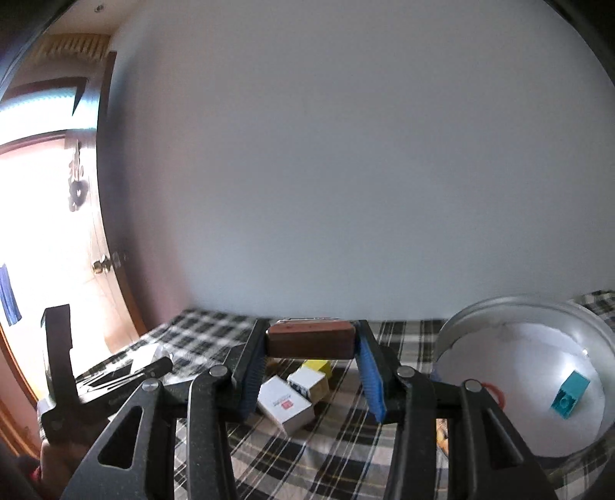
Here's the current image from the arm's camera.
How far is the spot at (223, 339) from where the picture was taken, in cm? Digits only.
44.5
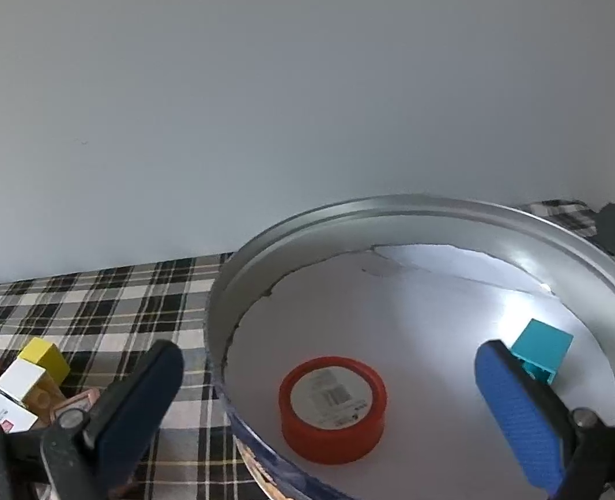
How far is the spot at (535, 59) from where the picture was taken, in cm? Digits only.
30.4
